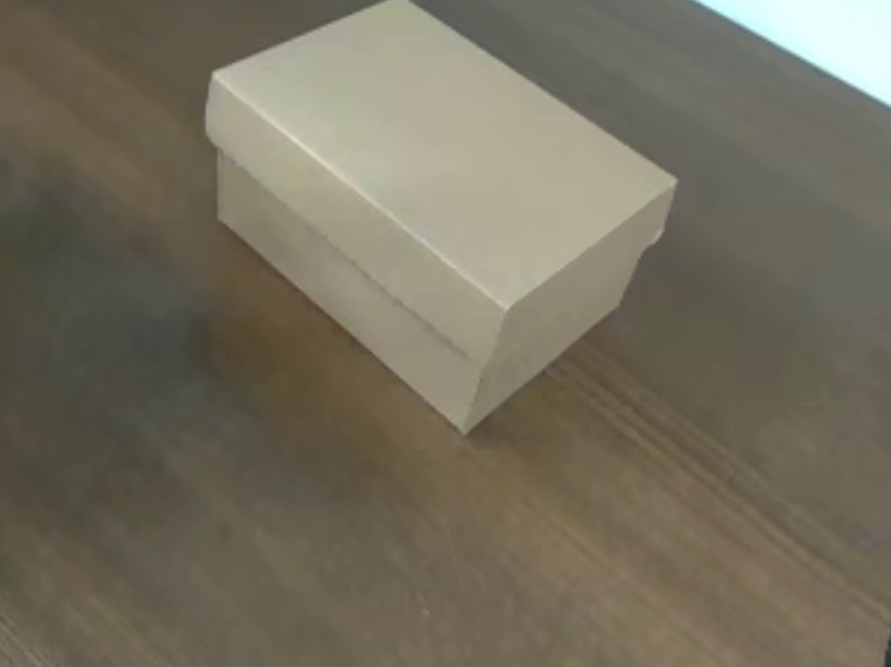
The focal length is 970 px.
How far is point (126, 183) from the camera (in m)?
0.563
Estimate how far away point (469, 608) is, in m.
0.423
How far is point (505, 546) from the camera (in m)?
0.445
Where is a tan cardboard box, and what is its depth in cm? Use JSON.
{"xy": [451, 209], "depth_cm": 43.9}
